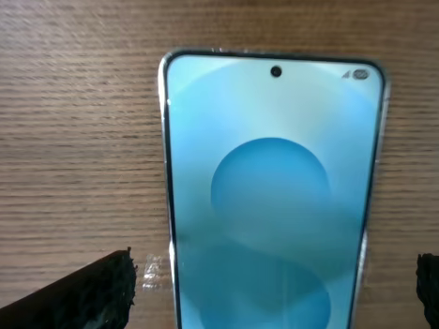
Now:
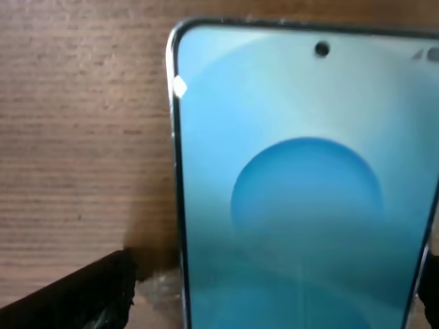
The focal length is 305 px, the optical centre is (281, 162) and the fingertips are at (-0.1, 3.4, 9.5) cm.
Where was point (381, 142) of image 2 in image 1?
[324, 141]
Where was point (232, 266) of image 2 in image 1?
[213, 244]
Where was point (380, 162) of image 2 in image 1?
[325, 156]
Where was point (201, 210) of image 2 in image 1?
[187, 196]
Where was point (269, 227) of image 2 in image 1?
[243, 210]
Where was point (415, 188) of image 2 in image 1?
[353, 175]
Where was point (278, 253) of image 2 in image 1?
[250, 232]
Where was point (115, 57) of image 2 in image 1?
[117, 78]
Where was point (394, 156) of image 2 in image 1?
[335, 150]
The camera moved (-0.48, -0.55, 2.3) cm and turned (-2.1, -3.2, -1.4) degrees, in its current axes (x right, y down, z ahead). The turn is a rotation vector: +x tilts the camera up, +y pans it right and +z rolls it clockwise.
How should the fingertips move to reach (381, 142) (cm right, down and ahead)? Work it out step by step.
In image 1: (324, 141)
Lens distortion: small
Corrected for the turn = (324, 141) rotated by (2.1, 3.2, 1.4) degrees = (342, 131)
Parallax in x = 342 - 381 = -39 px
Pixels from centre = 342 - 281 = 61 px
Depth = (focal length * move right - pixels from centre * move ahead) / parallax = (305 * (-0.48) - 61 * 2.3) / (-39) = (-146.4 - 140.3) / (-39) = -286.7 / (-39) = 7.4 cm
Right of the camera = (x - centre x) * depth / focal length = (381 - 281) * 7.4 / 305 = 2.4 cm
Down from the camera = (y - centre y) * depth / focal length = (142 - 162) * 7.4 / 305 = -0.5 cm
From the fingertips = (right, down, depth) - fingertips = (2.4, -0.5, 7.4) - (-0.1, 3.4, 9.5) = (2.5, -3.9, -2.1) cm
Between the fingers? no
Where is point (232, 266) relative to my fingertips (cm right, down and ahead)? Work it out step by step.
In image 1: (213, 244)
Lens distortion: small
Corrected for the turn = (213, 244) rotated by (2.1, 3.2, 1.4) degrees = (229, 230)
Parallax in y = 230 - 266 = -36 px
Pixels from centre = 230 - 162 = 68 px
Depth = (focal length * move down - pixels from centre * move ahead) / parallax = (305 * (-0.55) - 68 * 2.3) / (-36) = (-167.75 - 156.4) / (-36) = -324.15 / (-36) = 9.0 cm
Right of the camera = (x - centre x) * depth / focal length = (232 - 281) * 9.0 / 305 = -1.4 cm
Down from the camera = (y - centre y) * depth / focal length = (266 - 162) * 9.0 / 305 = 3.1 cm
From the fingertips = (right, down, depth) - fingertips = (-1.4, 3.1, 9.0) - (-0.1, 3.4, 9.5) = (-1.3, -0.3, -0.5) cm
Between the fingers? yes
